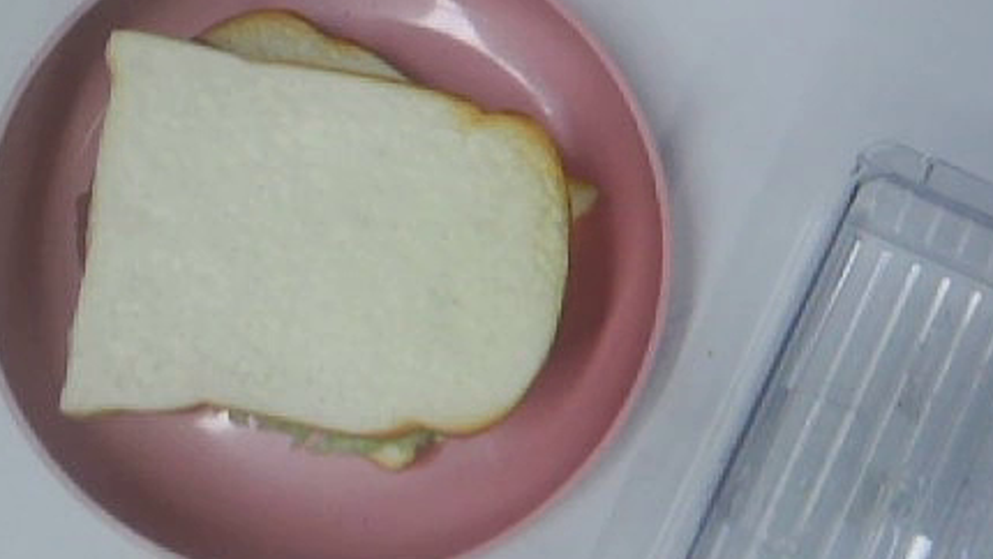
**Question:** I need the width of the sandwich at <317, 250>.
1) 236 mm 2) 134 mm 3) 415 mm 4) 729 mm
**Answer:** 2

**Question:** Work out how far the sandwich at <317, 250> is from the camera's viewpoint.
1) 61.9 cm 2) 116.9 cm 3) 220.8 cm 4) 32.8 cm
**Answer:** 4

